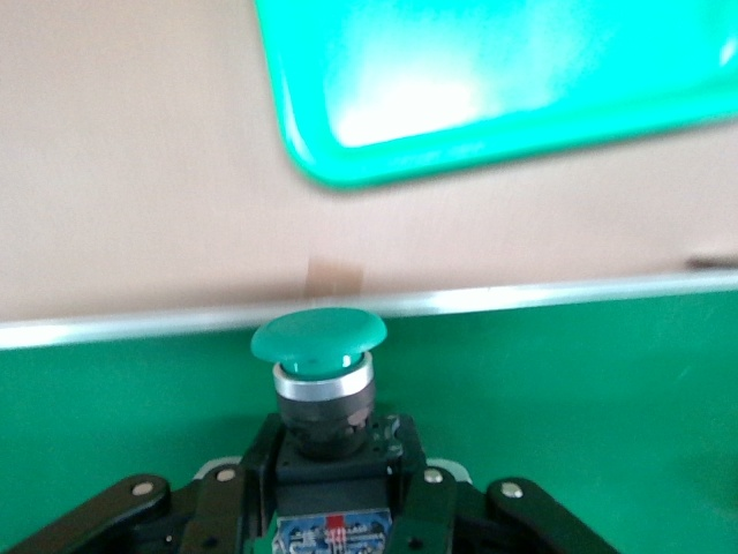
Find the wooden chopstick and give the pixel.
not in frame
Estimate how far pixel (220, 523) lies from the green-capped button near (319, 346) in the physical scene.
around 4.7 centimeters
